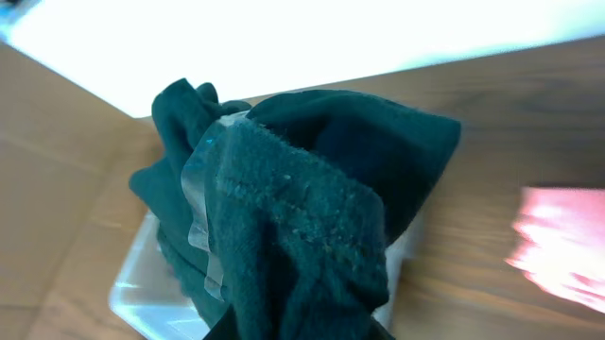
**Question:** How distant is the pink garment at x=558, y=240 from the container at x=131, y=283? (Unit: inches)
**Answer:** 20.8 in.

**Question:** How distant is the point at x=74, y=276 from the dark teal garment at x=302, y=236? (Unit: inches)
**Answer:** 37.9 in.

**Question:** How distant is the point at x=468, y=266 from the point at x=550, y=192? (Unit: inches)
**Answer:** 4.6 in.

**Question:** How distant is the point at x=140, y=324 from the point at x=557, y=307? (Unit: inches)
**Answer:** 20.1 in.

**Question:** How distant is the point at x=596, y=123 from the point at x=84, y=92? (Unit: inches)
**Answer:** 44.8 in.

